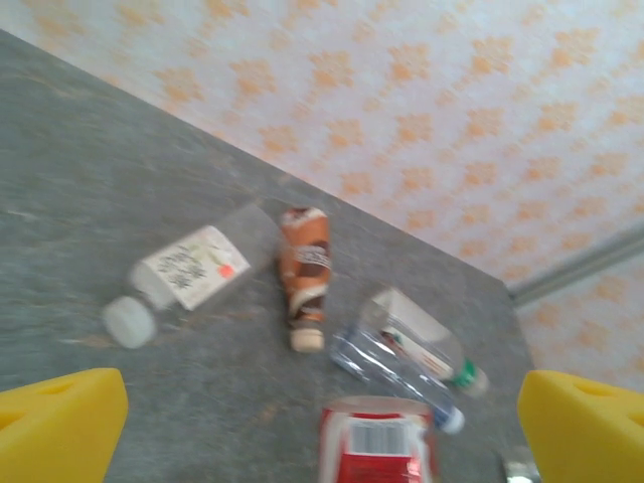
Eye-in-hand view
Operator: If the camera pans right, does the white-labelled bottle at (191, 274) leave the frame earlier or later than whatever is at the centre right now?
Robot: Earlier
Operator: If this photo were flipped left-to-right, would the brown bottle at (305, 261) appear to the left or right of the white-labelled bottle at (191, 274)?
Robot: Left
